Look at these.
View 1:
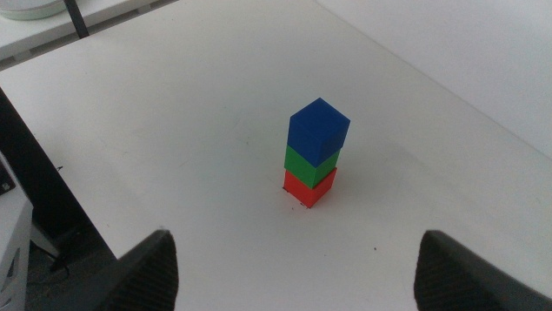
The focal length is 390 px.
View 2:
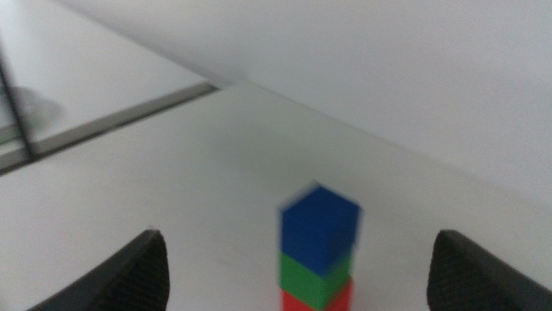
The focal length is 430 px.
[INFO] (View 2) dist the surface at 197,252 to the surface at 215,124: 10.9 inches.
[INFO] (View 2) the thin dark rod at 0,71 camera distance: 23.0 inches.
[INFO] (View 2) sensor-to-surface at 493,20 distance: 20.1 inches.
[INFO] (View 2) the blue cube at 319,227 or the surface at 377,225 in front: The blue cube at 319,227.
